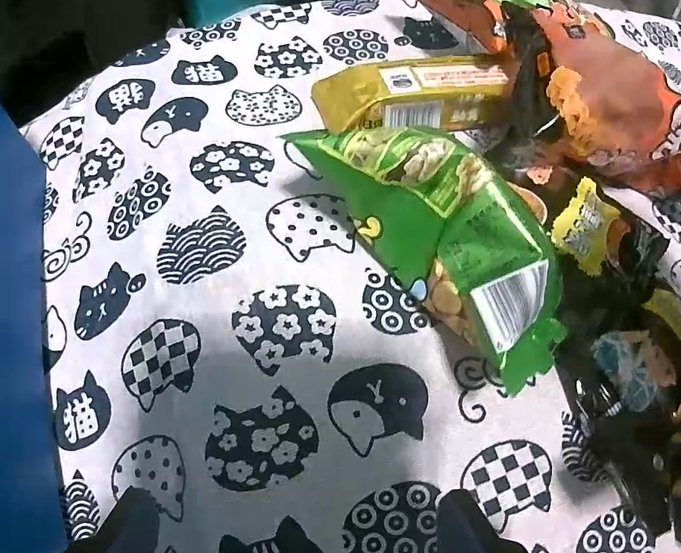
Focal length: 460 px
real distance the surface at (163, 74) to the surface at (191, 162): 8.8 cm
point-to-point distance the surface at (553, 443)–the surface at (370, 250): 11.6 cm
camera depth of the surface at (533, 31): 20.0 cm
